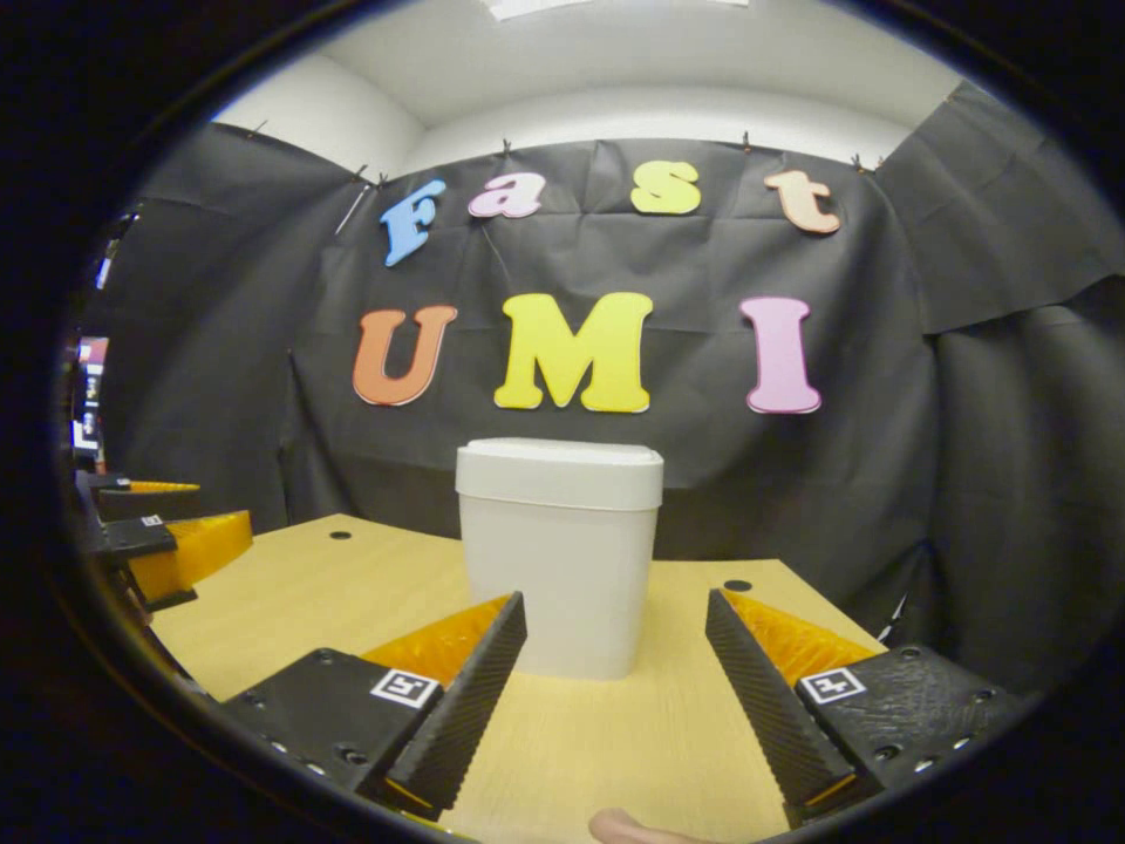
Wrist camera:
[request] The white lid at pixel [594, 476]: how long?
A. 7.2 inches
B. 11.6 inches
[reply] A
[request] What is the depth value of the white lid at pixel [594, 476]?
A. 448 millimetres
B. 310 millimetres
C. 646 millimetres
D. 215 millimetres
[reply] B
